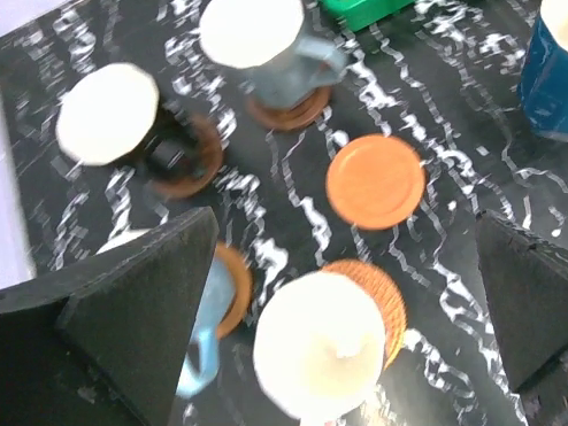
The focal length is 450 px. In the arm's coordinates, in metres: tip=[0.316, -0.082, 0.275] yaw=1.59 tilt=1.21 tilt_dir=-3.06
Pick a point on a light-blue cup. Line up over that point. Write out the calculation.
Light-blue cup: at (220, 288)
Where the gripper would land: (394, 280)
Error right in the picture ≈ -0.139 m
Error up in the picture ≈ -0.010 m
Picture right, in the arm's axes = (cos(yaw), sin(yaw)) = (cos(1.59), sin(1.59)) = (-0.019, 1.000)
Picture up, in the arm's axes = (-sin(yaw), cos(yaw)) = (-1.000, -0.019)
Move = error right · picture right + error up · picture up = -0.139 · (-0.019, 1.000) + (-0.010) · (-1.000, -0.019) = (0.013, -0.139) m
New position = tip + move = (0.316, -0.082) + (0.013, -0.139) = (0.329, -0.221) m
Distance to move = √(0.013² + (-0.139)²) = 0.140 m
Lined up before moving (within 0.02 m)? 0.140 ≥ 0.02, so no
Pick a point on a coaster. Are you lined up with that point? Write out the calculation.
Coaster: at (367, 276)
Where the gripper would land: (394, 280)
Error right in the picture ≈ -0.024 m
Error up in the picture ≈ 0.003 m
Picture right, in the arm's axes = (cos(yaw), sin(yaw)) = (cos(1.59), sin(1.59)) = (-0.019, 1.000)
Picture up, in the arm's axes = (-sin(yaw), cos(yaw)) = (-1.000, -0.019)
Move = error right · picture right + error up · picture up = -0.024 · (-0.019, 1.000) + 0.003 · (-1.000, -0.019) = (-0.003, -0.024) m
New position = tip + move = (0.316, -0.082) + (-0.003, -0.024) = (0.313, -0.106) m
Distance to move = √((-0.003)² + (-0.024)²) = 0.024 m
Lined up (within 0.02 m)? 0.024 ≥ 0.02, so no
